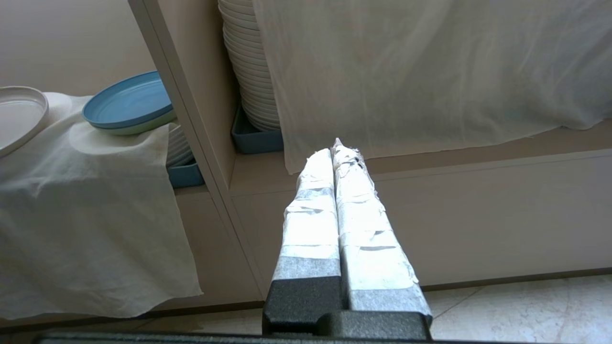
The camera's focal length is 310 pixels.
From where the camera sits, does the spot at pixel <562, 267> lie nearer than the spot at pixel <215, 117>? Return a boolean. False
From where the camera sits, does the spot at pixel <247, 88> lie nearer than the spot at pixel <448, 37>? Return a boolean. False
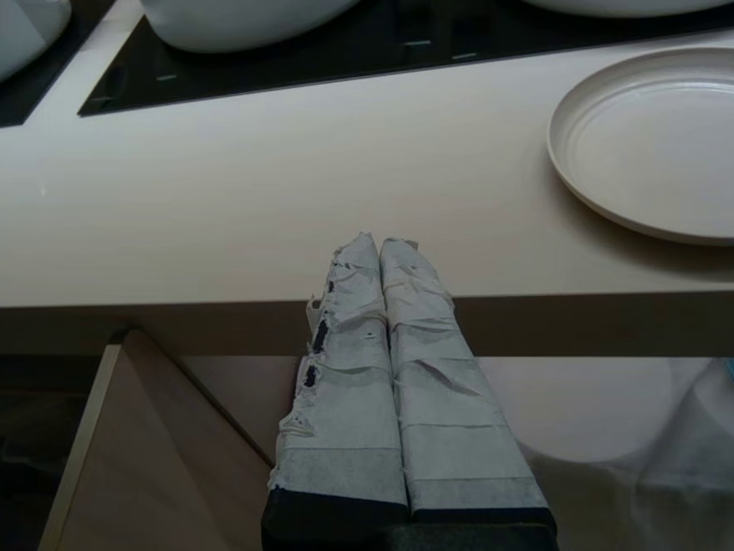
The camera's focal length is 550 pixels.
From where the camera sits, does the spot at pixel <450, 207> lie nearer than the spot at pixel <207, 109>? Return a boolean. True
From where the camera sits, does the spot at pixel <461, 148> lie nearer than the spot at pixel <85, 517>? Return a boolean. False
